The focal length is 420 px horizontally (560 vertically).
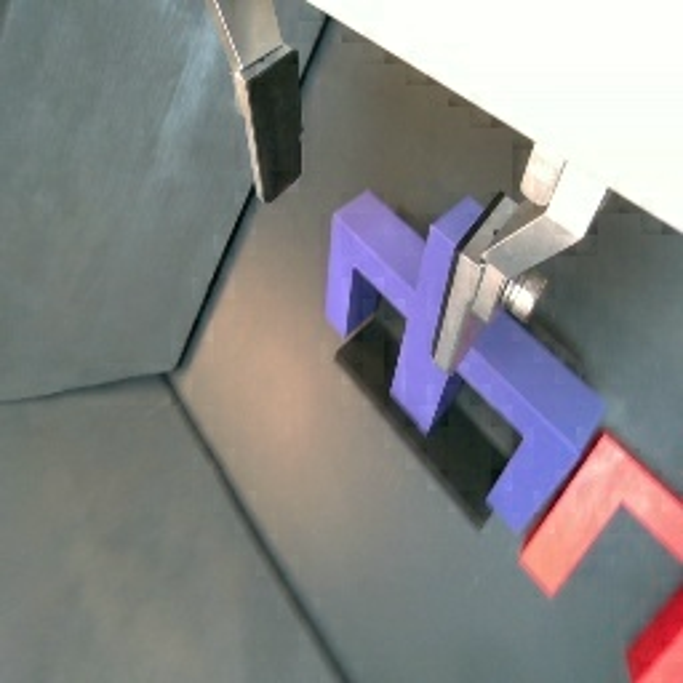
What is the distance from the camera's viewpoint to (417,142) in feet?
0.97

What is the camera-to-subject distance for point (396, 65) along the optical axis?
1.007ft

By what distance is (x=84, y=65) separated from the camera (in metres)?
0.32

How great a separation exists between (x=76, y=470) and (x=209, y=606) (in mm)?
156

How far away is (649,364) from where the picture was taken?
0.738ft

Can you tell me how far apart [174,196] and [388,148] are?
18.4 cm

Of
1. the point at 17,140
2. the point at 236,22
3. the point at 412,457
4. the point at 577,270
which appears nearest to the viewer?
the point at 236,22

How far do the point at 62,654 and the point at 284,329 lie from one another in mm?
243

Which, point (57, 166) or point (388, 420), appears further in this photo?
point (57, 166)

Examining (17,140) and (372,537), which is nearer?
(372,537)

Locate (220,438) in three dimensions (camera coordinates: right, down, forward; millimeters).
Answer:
(-104, 67, 381)

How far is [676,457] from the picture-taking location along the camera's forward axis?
21.8 centimetres

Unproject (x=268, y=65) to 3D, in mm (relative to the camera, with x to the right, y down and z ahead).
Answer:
(-22, -68, 137)

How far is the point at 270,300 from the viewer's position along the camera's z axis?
357 mm

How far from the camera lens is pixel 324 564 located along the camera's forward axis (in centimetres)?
32.2

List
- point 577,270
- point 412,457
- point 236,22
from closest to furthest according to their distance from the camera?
1. point 236,22
2. point 577,270
3. point 412,457

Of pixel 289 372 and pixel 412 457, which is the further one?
pixel 289 372

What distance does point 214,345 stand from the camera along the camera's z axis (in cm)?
38.9

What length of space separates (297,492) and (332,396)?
0.07 meters

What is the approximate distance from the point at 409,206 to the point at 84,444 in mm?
328

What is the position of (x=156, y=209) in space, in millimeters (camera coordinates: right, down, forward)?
(-154, -85, 358)

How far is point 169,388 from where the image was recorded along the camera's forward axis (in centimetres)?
42.0

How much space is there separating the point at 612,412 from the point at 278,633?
0.26 meters
